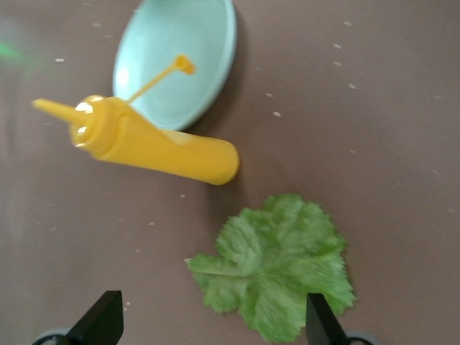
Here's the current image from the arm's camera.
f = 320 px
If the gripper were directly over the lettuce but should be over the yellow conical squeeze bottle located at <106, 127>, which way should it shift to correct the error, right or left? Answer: Left.
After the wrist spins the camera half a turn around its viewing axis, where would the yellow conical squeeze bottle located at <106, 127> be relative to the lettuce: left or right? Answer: Right.
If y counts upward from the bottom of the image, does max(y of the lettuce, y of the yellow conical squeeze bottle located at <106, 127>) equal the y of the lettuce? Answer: No.
